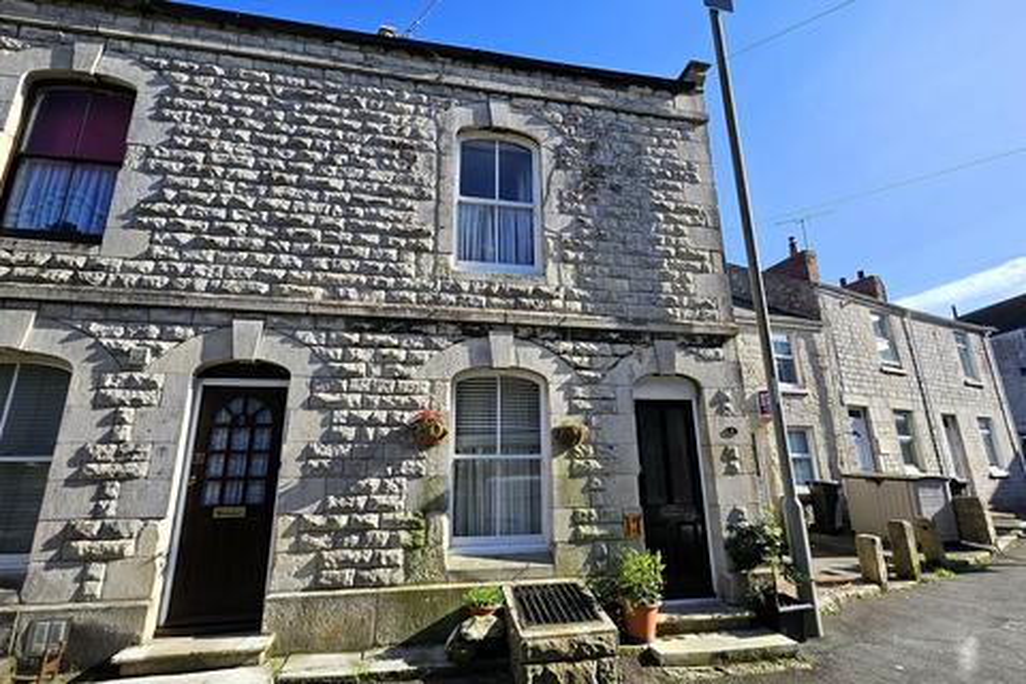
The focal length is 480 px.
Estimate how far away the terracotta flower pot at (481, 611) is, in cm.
489.1
